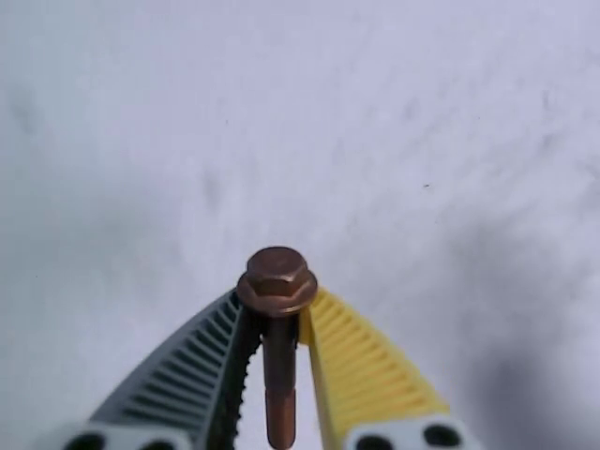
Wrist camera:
[INFO] camera depth of the copper bolt at (277, 310): 108mm
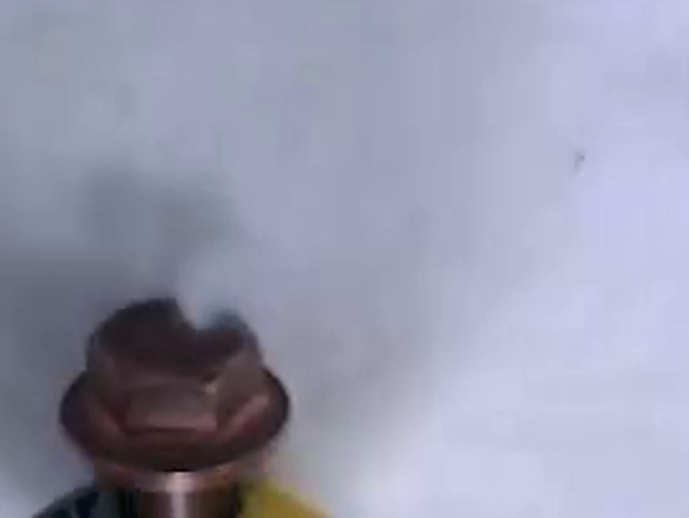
[INFO] camera depth of pixel (3, 90): 97mm
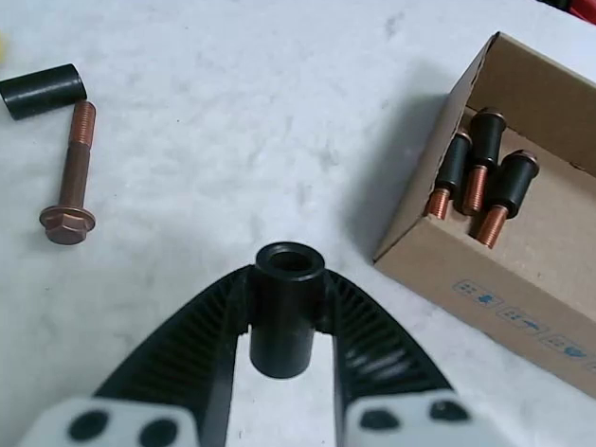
[INFO] camera depth of the black cylindrical sleeve at (284, 327): 125mm
